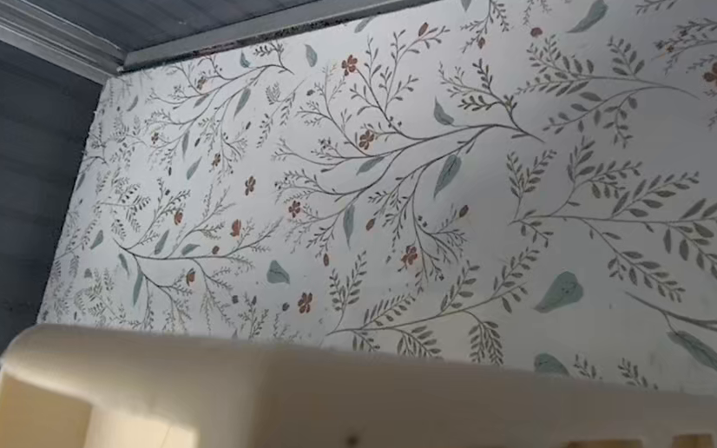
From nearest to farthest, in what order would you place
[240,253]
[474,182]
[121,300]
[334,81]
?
[474,182] → [334,81] → [240,253] → [121,300]

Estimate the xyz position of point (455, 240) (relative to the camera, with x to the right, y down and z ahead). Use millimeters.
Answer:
(68, 10, 396)

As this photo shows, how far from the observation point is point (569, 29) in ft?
1.205

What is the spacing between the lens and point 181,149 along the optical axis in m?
0.685

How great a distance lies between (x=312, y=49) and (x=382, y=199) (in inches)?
7.29

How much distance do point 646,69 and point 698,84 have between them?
0.105 ft

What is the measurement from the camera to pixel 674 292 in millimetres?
289

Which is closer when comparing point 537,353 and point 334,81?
point 537,353

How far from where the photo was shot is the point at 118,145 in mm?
802

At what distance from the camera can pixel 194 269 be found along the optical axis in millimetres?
609

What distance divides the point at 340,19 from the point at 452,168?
0.235 metres

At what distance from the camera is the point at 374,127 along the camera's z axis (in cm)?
47.6

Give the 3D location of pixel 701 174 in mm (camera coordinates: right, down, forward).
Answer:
(184, -25, 291)

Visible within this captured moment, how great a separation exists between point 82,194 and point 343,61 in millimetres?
490

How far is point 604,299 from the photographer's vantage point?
314mm

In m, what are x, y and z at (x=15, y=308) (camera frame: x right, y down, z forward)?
(-0.454, 0.105, 0.848)

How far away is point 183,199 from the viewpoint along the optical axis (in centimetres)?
65.8

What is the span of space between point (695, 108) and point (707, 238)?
69mm

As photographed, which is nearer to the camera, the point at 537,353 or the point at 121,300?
the point at 537,353

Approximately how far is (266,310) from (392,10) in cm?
26.7

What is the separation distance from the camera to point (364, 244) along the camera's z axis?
0.454 metres

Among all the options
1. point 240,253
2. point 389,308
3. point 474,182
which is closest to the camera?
point 474,182

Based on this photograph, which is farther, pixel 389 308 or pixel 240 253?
pixel 240 253
